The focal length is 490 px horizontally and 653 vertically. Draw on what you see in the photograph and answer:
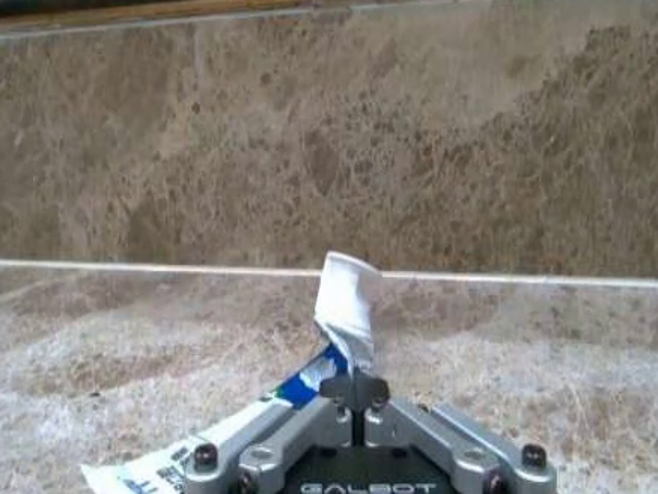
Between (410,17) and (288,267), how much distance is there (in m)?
0.136

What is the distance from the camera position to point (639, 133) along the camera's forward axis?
0.250m

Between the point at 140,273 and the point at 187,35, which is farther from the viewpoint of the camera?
the point at 140,273

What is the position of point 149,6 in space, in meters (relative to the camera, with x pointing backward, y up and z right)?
(-0.286, 0.107, -0.106)

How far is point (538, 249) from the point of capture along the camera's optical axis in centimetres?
27.8

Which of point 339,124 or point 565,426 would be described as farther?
point 339,124

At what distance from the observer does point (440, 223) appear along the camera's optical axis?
28.6cm

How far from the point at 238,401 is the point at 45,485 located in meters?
0.086

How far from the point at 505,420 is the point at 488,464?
0.319 feet

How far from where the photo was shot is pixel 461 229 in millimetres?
284

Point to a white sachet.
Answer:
(345,298)

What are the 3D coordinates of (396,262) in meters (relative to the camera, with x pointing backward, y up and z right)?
(-0.299, -0.007, 0.041)

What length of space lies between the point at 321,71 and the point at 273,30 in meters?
0.032

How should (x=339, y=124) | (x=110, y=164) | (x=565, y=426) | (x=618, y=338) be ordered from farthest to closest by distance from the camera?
(x=110, y=164) → (x=339, y=124) → (x=618, y=338) → (x=565, y=426)

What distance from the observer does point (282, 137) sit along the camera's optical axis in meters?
0.291

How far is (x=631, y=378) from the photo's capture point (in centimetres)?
22.4

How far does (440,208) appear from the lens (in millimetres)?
283

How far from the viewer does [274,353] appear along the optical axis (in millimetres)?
261
